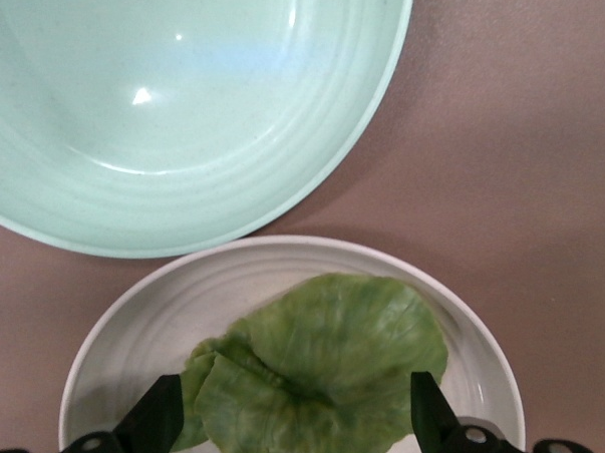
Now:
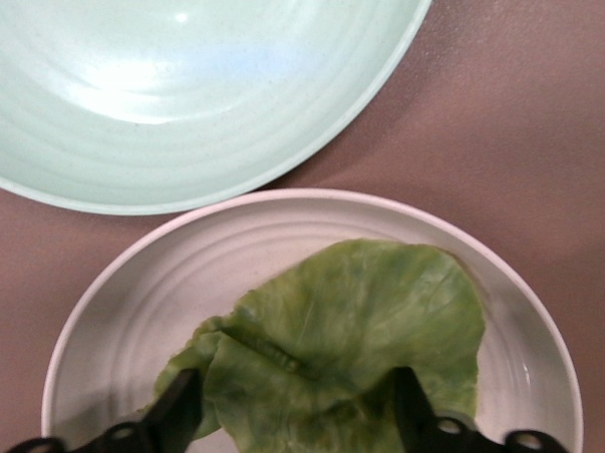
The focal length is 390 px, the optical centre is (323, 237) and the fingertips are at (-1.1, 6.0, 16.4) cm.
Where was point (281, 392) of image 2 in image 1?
[266, 405]
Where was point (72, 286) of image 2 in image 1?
[83, 311]
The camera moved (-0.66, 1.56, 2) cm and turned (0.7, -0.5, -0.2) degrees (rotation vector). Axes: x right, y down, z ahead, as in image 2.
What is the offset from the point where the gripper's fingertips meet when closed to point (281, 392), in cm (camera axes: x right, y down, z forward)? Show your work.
In image 1: (266, 405)
Lens distortion: small
With the camera's turn undone = (266, 405) rotated by (-0.7, 0.5, 0.2) degrees = (269, 410)
Disparity in y = 410 - 392 = 18 px
Pixels from centre = 410 - 237 = 173 px
Depth = (focal length * move down - pixels from centre * move ahead) / disparity = (390 * 1.56 - 173 * 2) / 18 = (608.4 - 346) / 18 = 262.4 / 18 = 14.6 cm
Right of the camera = (x - centre x) * depth / focal length = (281 - 323) * 14.6 / 390 = -1.6 cm
Down from the camera = (y - centre y) * depth / focal length = (392 - 237) * 14.6 / 390 = 5.8 cm
Offset = (right, down, depth) - fingertips = (-1.6, 5.8, 14.6) - (-1.1, 6.0, 16.4) = (-0.5, -0.2, -1.8) cm
Between the fingers? yes
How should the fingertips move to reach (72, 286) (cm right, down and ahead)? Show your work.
In image 1: (83, 311)
Lens distortion: small
With the camera's turn undone = (83, 311) rotated by (-0.7, 0.5, 0.2) degrees = (87, 315)
Disparity in y = 315 - 286 = 29 px
Pixels from centre = 315 - 237 = 78 px
Depth = (focal length * move down - pixels from centre * move ahead) / disparity = (390 * 1.56 - 78 * 2) / 29 = (608.4 - 156) / 29 = 452.4 / 29 = 15.6 cm
Right of the camera ~ -10.2 cm
Down from the camera ~ 2.0 cm
Offset = (right, down, depth) - fingertips = (-10.2, 2.0, 15.6) - (-1.1, 6.0, 16.4) = (-9.1, -4.0, -0.8) cm
Between the fingers? no
